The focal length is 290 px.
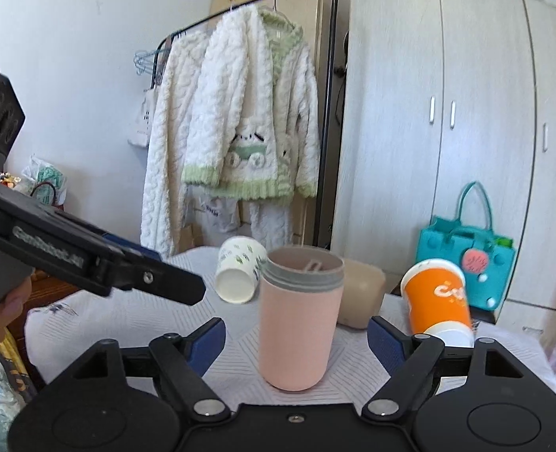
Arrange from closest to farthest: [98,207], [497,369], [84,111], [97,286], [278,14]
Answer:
[497,369]
[97,286]
[278,14]
[84,111]
[98,207]

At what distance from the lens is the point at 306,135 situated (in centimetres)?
101.3

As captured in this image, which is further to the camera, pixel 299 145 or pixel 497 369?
pixel 299 145

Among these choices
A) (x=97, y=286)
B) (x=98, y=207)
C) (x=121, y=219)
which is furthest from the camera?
(x=121, y=219)

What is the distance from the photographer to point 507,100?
0.704m

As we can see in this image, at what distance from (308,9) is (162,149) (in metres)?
0.896

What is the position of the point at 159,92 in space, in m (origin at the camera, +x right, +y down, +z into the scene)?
(-0.417, -0.478, 0.904)

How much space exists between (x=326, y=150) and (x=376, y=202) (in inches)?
10.49

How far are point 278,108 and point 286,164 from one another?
0.609 feet

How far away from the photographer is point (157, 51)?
118.3cm

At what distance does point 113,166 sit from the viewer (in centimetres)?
129.6

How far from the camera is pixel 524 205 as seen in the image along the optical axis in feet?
2.404

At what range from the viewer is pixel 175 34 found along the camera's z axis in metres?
1.158

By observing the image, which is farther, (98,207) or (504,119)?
(98,207)

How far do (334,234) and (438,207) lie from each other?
0.400 meters

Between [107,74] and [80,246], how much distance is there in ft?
4.850

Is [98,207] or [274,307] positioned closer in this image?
[274,307]

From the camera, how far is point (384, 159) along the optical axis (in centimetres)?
96.0

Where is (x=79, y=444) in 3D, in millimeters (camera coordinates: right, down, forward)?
(-40, 40, 35)

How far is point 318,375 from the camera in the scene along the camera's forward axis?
8.62 inches

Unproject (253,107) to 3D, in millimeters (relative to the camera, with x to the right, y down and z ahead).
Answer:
(-73, -344, 805)

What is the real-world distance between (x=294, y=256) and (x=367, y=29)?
1054 millimetres

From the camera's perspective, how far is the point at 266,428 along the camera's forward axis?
0.047 meters
